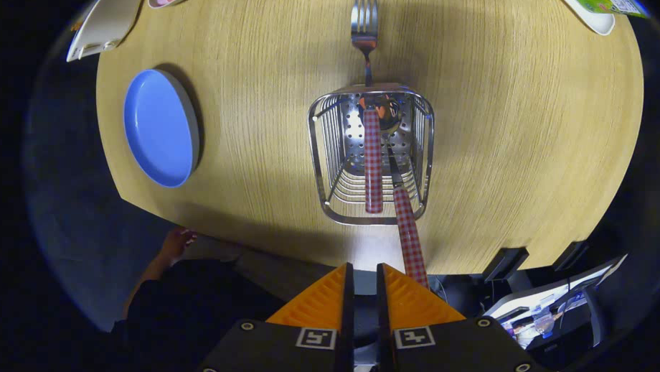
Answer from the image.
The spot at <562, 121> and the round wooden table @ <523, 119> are 2.4 inches apart.
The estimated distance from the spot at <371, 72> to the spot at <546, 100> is 7.6 inches.
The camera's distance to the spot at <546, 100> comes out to 5.9 inches.
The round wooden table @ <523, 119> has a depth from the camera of 6.8 inches.
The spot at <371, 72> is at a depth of 7.3 inches.
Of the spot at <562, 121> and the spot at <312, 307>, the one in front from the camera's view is the spot at <312, 307>.
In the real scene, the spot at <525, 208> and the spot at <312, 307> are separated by 11.6 inches, point to point.
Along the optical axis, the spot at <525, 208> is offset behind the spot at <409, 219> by 2.7 inches.
